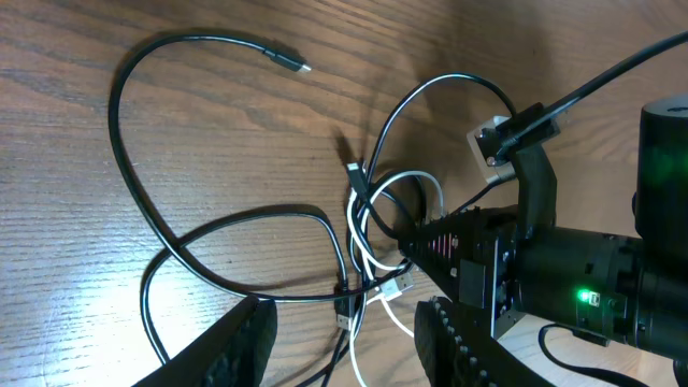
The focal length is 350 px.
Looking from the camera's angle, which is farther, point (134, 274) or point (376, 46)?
point (376, 46)

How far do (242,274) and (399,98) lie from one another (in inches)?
7.03

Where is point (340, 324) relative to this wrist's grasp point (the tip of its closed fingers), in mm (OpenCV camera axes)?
(-4, 73, 192)

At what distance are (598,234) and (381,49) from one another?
0.186 metres

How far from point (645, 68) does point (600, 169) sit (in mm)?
169

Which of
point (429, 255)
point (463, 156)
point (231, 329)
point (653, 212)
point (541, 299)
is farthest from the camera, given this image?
point (463, 156)

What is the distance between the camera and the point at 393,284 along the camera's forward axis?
0.981ft

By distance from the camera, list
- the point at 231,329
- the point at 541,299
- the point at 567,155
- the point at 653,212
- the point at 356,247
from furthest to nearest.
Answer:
the point at 567,155 → the point at 356,247 → the point at 541,299 → the point at 653,212 → the point at 231,329

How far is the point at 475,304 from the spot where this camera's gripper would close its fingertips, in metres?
0.128

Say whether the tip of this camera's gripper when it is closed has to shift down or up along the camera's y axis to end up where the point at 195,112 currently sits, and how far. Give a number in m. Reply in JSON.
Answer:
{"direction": "up", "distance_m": 0.082}

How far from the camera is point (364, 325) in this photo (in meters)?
0.305

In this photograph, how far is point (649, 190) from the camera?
145 mm

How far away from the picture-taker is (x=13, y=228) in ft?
0.559

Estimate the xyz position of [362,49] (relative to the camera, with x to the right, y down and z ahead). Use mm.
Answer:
(12, -105, 254)

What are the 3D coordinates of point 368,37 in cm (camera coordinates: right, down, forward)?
(1.6, -11.5, 25.4)

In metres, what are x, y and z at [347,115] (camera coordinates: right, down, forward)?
(0.001, -0.058, 0.258)

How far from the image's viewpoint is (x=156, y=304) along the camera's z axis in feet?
0.695

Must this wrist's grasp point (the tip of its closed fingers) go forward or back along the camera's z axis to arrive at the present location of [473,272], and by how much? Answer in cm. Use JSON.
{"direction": "forward", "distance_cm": 10.5}

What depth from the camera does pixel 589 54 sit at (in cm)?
41.8

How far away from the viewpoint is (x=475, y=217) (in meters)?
0.219

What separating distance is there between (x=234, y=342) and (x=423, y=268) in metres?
0.205

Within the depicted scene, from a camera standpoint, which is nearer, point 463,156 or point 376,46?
point 376,46

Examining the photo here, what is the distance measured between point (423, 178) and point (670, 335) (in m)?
0.189

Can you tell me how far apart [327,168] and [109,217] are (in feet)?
0.452

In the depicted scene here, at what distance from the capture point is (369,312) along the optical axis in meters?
0.305

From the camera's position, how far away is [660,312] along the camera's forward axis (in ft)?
0.505

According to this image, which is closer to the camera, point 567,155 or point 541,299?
point 541,299
